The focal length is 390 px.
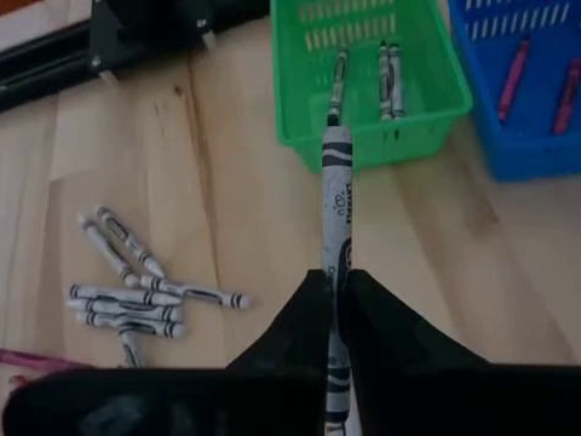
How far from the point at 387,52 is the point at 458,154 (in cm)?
10.5

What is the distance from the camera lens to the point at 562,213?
22.6 centimetres

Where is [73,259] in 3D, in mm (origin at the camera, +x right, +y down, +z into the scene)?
(-165, 32, 302)

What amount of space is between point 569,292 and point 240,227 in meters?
0.203

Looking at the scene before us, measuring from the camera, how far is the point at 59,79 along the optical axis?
398 mm

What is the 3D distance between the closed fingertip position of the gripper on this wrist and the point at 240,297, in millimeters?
149

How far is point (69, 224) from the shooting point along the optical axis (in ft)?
1.047

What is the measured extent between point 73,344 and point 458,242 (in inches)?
10.27

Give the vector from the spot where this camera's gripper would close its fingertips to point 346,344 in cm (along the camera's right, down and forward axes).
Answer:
(-0.1, 1.1, -1.4)

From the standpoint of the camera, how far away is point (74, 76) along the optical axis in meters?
0.397

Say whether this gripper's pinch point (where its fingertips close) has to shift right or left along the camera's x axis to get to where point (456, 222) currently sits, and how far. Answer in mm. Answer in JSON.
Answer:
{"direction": "right", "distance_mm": 89}

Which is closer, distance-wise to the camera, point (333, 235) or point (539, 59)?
point (333, 235)

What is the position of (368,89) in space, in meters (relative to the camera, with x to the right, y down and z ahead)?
(0.061, -0.100, 0.303)

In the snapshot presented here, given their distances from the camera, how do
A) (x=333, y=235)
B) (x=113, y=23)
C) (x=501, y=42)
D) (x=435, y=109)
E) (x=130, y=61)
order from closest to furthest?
(x=333, y=235) → (x=435, y=109) → (x=501, y=42) → (x=130, y=61) → (x=113, y=23)

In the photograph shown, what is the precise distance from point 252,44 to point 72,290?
0.258m

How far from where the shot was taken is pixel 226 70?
357mm

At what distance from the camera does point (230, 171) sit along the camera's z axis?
30.3cm

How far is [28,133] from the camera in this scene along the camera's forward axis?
386 mm

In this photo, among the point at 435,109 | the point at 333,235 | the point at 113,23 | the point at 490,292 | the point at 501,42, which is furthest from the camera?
the point at 113,23

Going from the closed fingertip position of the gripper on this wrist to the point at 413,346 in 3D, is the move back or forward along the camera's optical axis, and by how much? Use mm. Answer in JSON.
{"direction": "back", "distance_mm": 46}

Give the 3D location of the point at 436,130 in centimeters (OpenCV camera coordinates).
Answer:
(8.6, -5.2, 22.8)

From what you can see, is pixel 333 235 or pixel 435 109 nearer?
pixel 333 235

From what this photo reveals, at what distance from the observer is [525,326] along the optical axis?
0.204 meters

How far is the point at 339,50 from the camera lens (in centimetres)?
32.4

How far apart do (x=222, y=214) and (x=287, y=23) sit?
0.157m

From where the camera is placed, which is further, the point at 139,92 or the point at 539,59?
the point at 139,92

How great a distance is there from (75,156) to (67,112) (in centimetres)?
6.4
